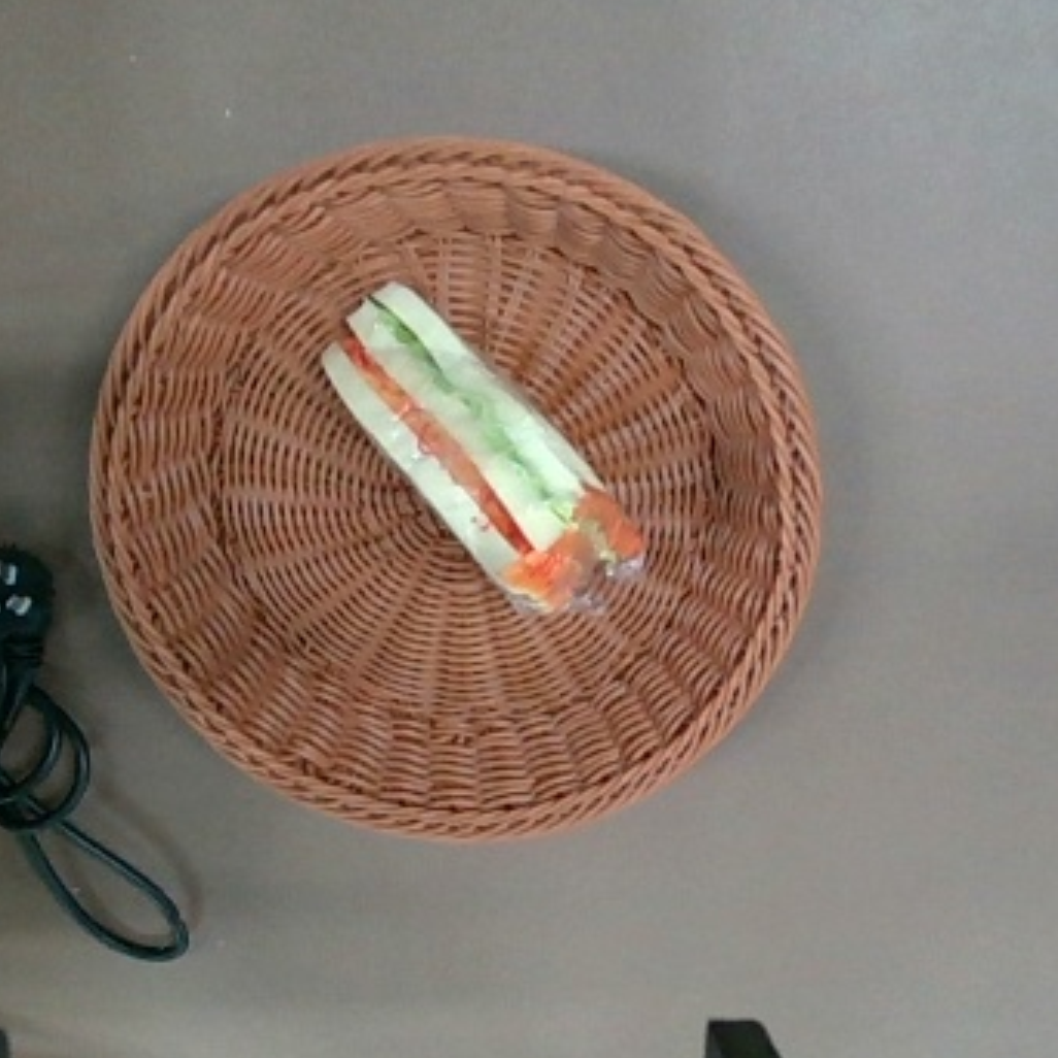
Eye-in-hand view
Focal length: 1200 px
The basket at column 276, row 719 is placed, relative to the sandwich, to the left in this shot.
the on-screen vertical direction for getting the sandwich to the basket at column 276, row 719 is down
